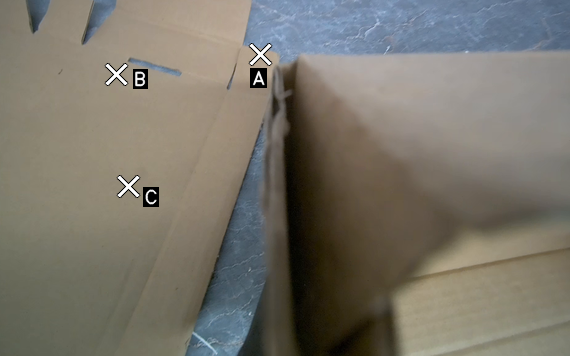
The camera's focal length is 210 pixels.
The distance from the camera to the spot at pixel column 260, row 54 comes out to 0.214 m.
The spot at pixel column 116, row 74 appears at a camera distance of 0.204 m.
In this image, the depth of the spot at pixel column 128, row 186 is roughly 0.172 m.
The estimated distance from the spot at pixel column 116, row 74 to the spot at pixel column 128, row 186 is 0.116 m.
